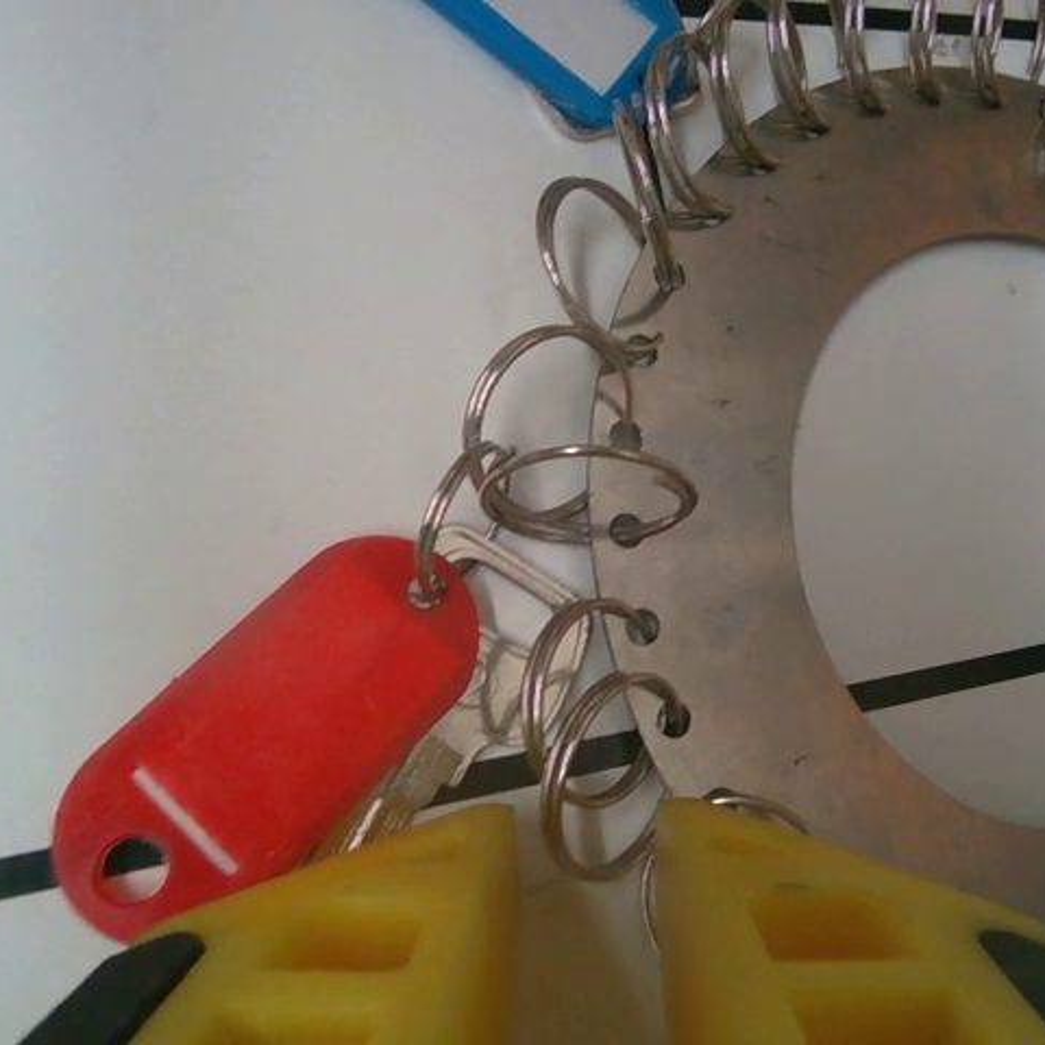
Operator: How wide does the red key at (238, 767) measure? Round it. Answer in a sentence.
Robot: The true width of the red key at (238, 767) is 2 cm.
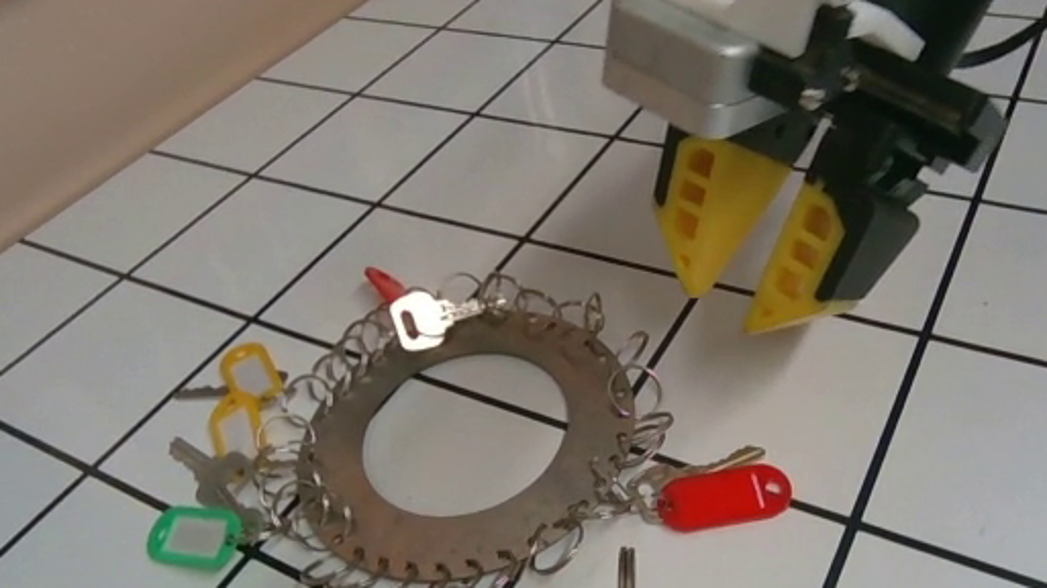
Operator: How wide does the green tag measure? Round it. Answer in a sentence.
Robot: The true width of the green tag is 2 cm.
